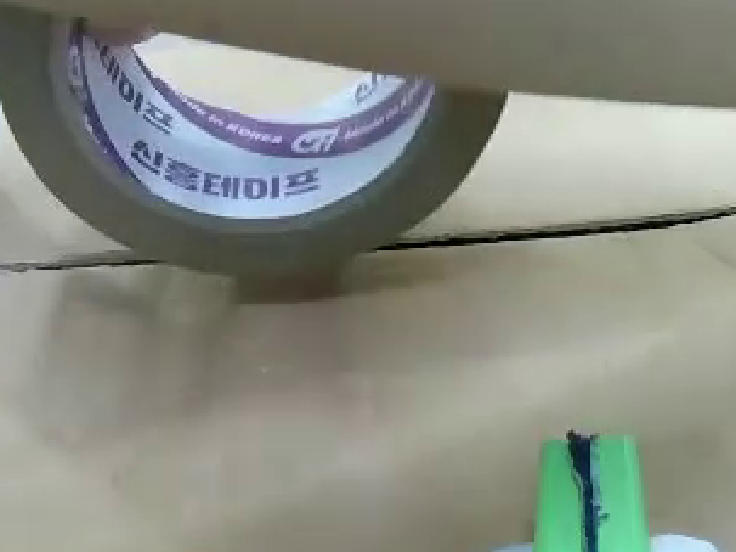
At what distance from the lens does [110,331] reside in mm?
211

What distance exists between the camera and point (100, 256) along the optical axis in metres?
0.232

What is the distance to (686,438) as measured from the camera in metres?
0.172

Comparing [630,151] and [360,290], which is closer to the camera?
[360,290]

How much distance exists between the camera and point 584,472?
0.469 ft

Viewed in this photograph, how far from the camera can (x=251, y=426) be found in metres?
0.186

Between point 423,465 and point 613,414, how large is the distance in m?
0.042

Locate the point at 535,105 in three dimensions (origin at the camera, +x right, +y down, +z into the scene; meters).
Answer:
(0.052, -0.054, 0.271)

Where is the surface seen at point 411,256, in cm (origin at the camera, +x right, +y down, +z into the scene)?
(1.1, -0.5, 22.2)

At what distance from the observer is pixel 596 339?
19.5 centimetres

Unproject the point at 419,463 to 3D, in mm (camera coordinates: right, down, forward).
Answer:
(10, 38, 175)

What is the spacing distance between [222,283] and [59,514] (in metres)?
0.074

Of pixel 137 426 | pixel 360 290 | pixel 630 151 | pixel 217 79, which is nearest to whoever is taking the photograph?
pixel 137 426

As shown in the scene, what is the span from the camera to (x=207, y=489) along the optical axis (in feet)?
0.571

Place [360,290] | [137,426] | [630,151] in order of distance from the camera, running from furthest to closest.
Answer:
[630,151]
[360,290]
[137,426]

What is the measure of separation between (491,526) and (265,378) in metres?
0.061

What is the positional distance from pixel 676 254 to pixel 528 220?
0.040 metres

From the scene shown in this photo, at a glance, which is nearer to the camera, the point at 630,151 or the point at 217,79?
the point at 630,151

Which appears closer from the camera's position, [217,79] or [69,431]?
[69,431]

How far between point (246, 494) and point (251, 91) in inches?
6.68

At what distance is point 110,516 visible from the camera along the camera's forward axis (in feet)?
0.560

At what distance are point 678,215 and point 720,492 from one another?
0.291 ft

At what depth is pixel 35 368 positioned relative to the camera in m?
0.204
